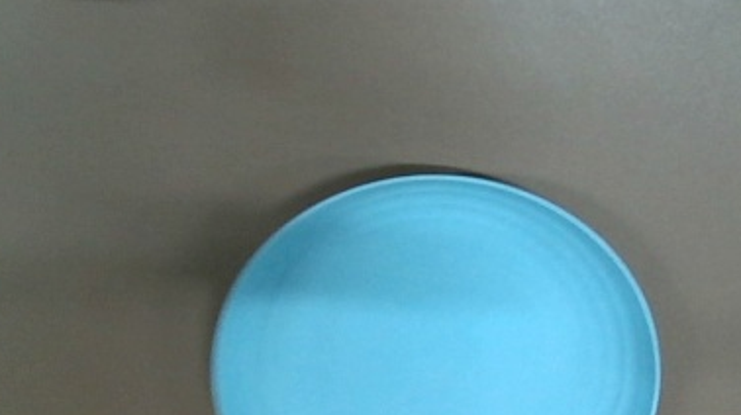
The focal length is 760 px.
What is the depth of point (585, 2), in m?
0.31
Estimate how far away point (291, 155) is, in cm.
33.3
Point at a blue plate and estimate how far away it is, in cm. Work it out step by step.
Pixel: (438, 345)
Endpoints: (212, 371), (657, 371)
Span in the image = 657 − 212 = 445 px
Physical span ≈ 20.4 cm
Distance from the camera = focal length × physical span / span in the image = 760 × 20.4 / 445 = 34.8 cm
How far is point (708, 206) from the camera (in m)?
0.33
